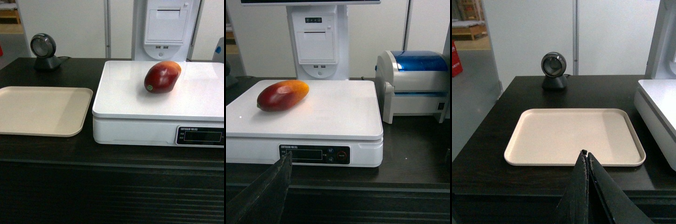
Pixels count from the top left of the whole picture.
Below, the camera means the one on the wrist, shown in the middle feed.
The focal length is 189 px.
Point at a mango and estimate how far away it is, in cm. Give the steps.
Pixel: (283, 95)
Edges: (256, 102), (308, 89)
Span in pixels = √((308 − 256)² + (102 − 89)²) = 54 px
True span ≈ 11.5 cm
Depth = focal length × true span / span in pixels = 189 × 11.5 / 54 = 40.2 cm
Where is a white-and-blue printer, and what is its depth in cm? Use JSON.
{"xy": [416, 84], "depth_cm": 46.7}
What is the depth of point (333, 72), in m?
0.633
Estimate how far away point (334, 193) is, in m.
0.371
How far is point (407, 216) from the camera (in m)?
0.402
